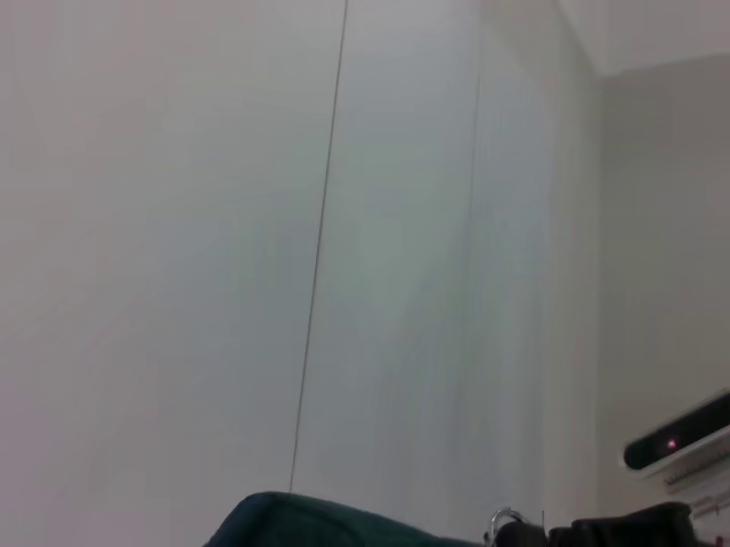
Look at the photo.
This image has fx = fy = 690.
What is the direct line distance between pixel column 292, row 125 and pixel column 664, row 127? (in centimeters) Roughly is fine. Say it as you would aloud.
One hundred twenty-eight centimetres

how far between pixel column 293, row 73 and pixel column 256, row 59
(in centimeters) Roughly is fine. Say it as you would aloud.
Six centimetres

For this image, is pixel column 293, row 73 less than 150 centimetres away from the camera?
Yes

